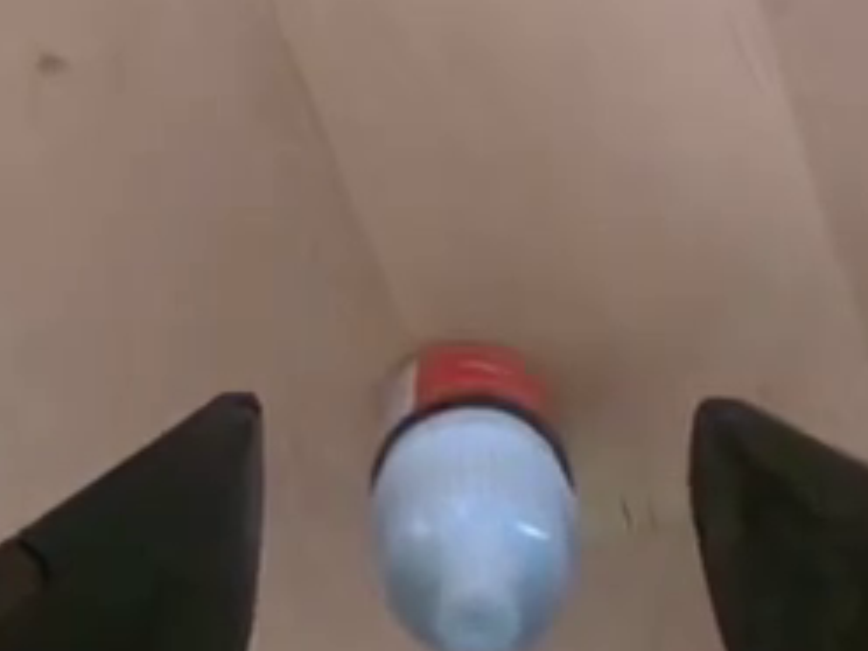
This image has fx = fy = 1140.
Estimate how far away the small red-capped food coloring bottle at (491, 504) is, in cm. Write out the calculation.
True size ≈ 1.7 cm
Opposite edges: (372, 504), (575, 504)
Apparent size = 575 - 372 = 203 px
Distance = focal length * true size / apparent size = 1140 * 1.7 / 203 = 9.5 cm
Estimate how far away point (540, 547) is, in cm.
9.0
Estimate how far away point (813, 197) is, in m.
0.12
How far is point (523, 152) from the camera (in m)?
0.12
